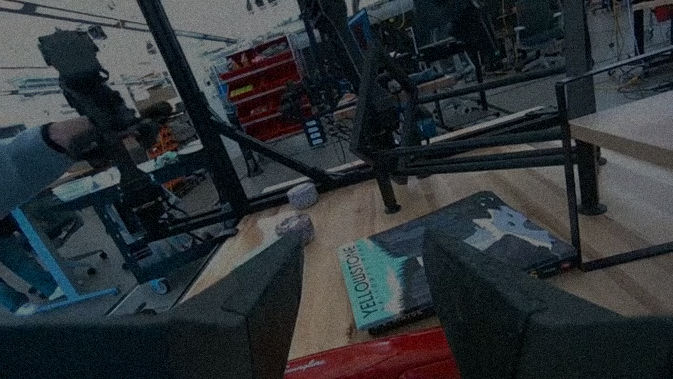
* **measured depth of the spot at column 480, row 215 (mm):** 414
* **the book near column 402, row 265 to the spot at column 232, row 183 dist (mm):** 536
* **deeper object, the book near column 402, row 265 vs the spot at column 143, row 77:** spot at column 143, row 77
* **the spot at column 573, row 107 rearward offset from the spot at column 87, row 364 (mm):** 284
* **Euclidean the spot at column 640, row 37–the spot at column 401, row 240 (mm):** 4568
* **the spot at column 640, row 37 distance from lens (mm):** 3440
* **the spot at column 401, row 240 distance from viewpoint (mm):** 424
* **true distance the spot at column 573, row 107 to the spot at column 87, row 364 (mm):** 390
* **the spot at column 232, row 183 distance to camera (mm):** 799
